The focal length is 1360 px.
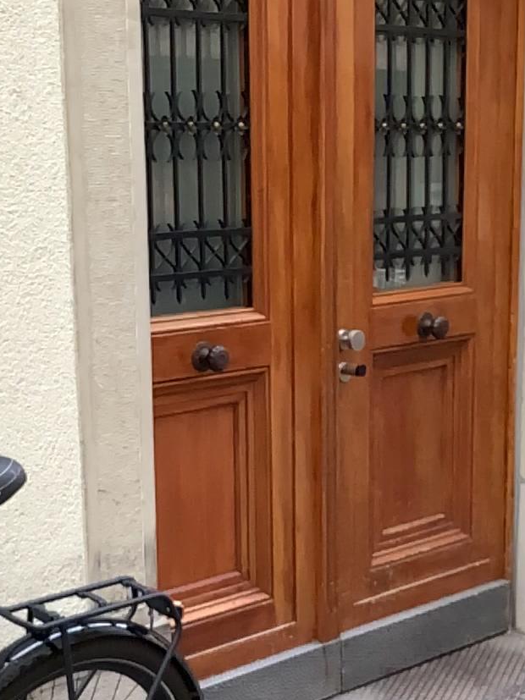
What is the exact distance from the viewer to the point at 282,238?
11.1ft

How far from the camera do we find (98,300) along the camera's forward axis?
2643mm

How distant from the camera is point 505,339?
13.3 feet

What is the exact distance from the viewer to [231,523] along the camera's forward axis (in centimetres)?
341

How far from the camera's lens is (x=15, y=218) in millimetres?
2484

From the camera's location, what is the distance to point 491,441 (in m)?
4.08

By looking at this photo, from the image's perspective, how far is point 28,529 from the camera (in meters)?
2.56

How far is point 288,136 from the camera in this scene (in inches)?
132

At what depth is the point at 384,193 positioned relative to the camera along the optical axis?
3.70 meters
